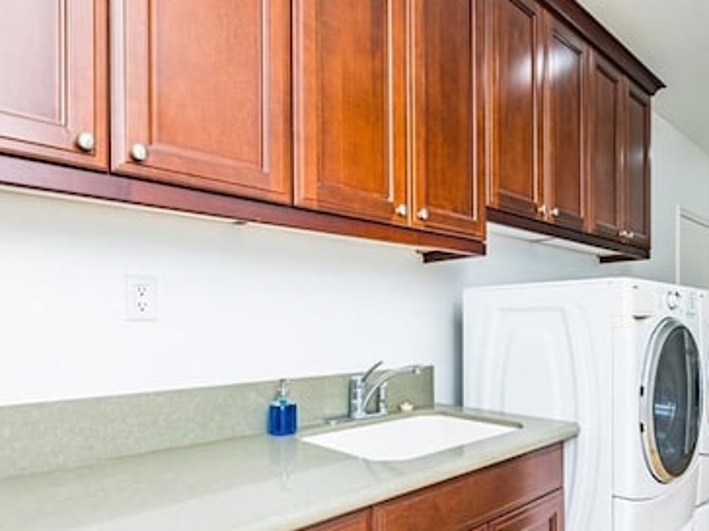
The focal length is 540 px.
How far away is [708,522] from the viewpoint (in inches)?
77.0

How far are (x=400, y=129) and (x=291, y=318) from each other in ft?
2.24

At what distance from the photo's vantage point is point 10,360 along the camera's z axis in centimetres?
134

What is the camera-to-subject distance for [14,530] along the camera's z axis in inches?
37.4

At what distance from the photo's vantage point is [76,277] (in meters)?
1.45

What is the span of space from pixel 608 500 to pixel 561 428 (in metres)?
0.28

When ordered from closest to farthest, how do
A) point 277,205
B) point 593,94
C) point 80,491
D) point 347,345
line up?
point 80,491, point 277,205, point 347,345, point 593,94

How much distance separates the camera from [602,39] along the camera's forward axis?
8.01 feet

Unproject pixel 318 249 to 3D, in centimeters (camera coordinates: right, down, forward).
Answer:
(-11, -4, 189)

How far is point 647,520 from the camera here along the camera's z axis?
60.8 inches

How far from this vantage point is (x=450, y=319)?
87.9 inches

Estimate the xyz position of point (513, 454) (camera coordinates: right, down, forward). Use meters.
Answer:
(0.43, 0.51, 1.37)

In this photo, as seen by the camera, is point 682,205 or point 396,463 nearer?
point 396,463

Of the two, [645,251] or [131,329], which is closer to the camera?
[131,329]

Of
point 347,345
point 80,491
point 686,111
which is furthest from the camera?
point 686,111

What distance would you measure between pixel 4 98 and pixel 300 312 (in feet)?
3.14

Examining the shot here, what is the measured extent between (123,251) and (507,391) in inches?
50.5

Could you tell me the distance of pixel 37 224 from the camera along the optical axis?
1.42m

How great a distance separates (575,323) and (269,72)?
1.15m

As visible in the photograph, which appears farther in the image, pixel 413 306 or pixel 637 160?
pixel 637 160

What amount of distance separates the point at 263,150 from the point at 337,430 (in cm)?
87

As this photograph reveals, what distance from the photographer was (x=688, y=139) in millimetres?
4171

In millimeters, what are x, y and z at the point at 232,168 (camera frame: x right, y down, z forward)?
(-255, -208, 1295)
